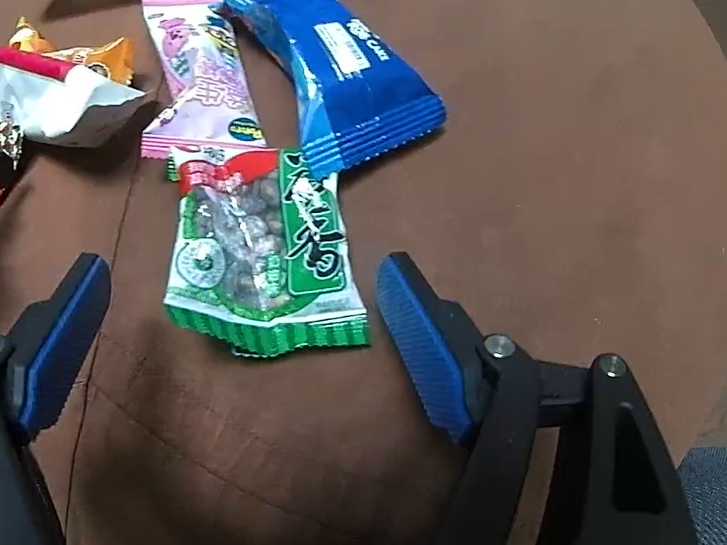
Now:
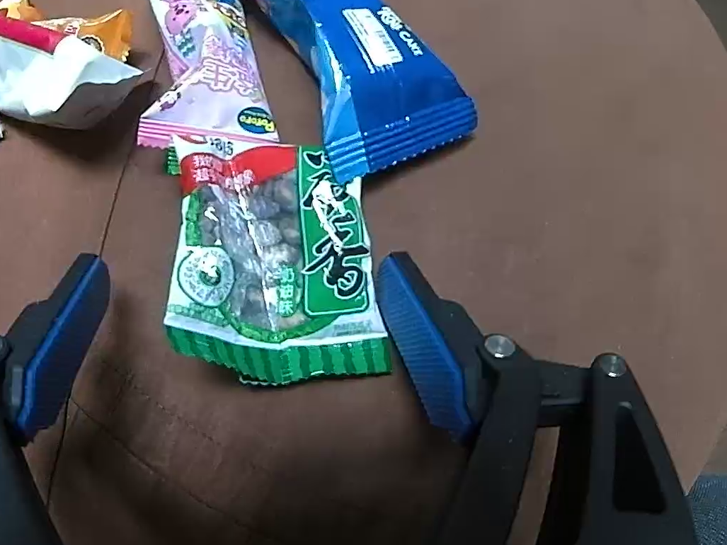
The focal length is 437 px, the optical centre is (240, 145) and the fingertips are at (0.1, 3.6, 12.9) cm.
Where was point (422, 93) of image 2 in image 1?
[389, 95]
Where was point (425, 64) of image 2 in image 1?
[391, 68]
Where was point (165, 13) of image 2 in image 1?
[162, 38]
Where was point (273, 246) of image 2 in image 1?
[261, 237]
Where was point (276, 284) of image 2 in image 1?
[264, 270]
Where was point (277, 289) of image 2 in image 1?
[266, 274]
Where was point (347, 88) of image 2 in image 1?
[319, 95]
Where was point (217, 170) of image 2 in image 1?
[210, 174]
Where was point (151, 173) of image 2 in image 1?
[155, 181]
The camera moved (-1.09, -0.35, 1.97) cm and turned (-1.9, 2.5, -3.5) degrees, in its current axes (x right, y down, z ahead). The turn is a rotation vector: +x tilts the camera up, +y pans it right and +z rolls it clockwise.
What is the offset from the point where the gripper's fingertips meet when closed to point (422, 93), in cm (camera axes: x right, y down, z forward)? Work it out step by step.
Same point in image 1: (389, 95)
Lens distortion: too large to triangulate
Depth: about 13.5 cm
Right of the camera: about 6.0 cm
Down from the camera: about -1.7 cm
Offset = (right, down, depth) - fingertips = (6.0, -1.7, 13.5) - (0.1, 3.6, 12.9) = (5.9, -5.3, 0.6) cm
Between the fingers? no
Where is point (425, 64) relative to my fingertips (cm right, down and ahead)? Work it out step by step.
Same point in image 1: (391, 68)
Lens distortion: too large to triangulate
Depth: about 13.6 cm
Right of the camera: about 6.2 cm
Down from the camera: about -2.7 cm
Offset = (right, down, depth) - fingertips = (6.2, -2.7, 13.6) - (0.1, 3.6, 12.9) = (6.1, -6.3, 0.7) cm
Between the fingers? no
